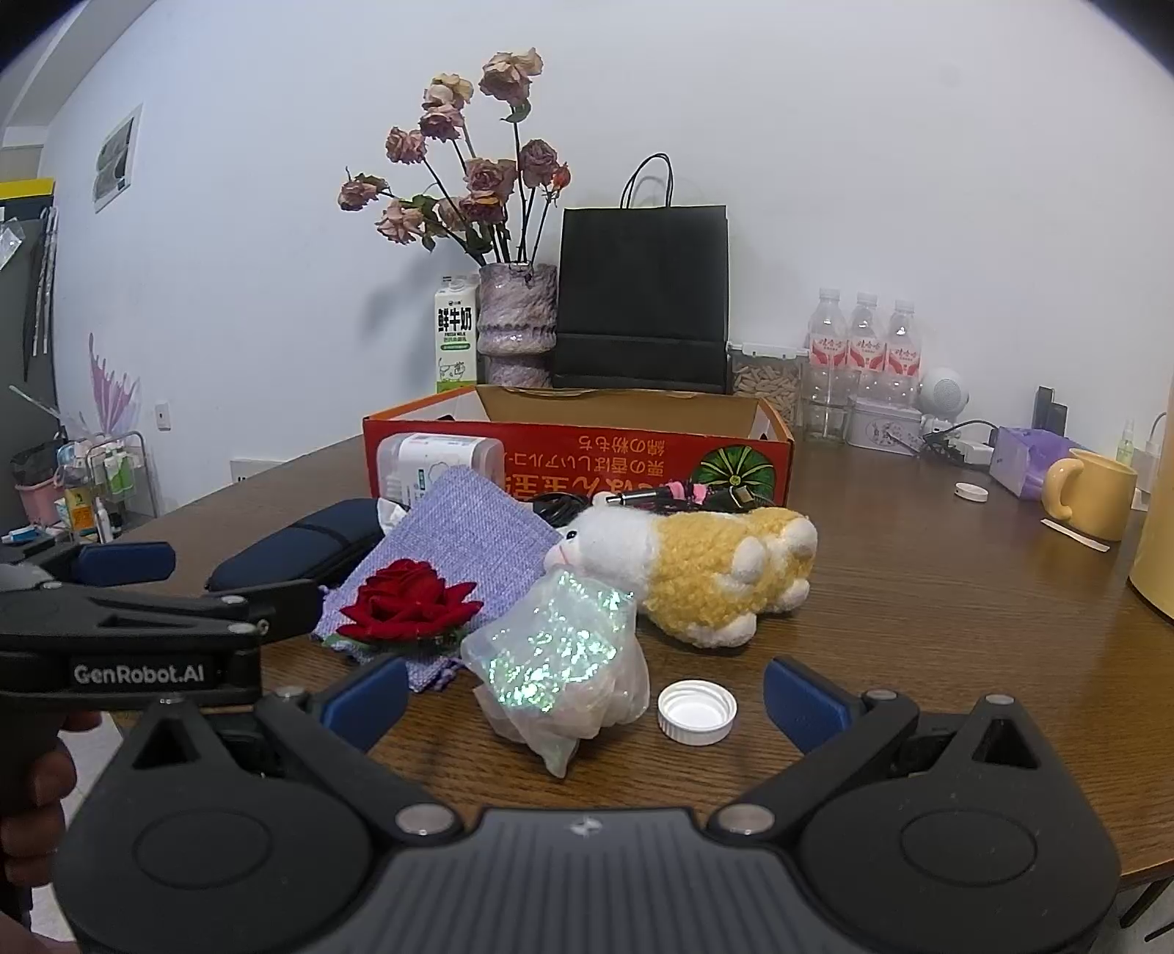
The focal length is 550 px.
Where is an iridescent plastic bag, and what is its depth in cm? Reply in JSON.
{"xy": [560, 667], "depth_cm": 16.3}
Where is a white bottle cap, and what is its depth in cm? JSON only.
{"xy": [695, 710], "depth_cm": 20.1}
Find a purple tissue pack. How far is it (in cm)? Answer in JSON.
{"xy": [1025, 452], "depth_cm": 48.9}
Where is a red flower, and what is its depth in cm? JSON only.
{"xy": [405, 601], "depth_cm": 22.4}
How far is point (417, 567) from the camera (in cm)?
23.6
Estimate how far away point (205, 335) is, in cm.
116.4
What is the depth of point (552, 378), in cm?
87.1
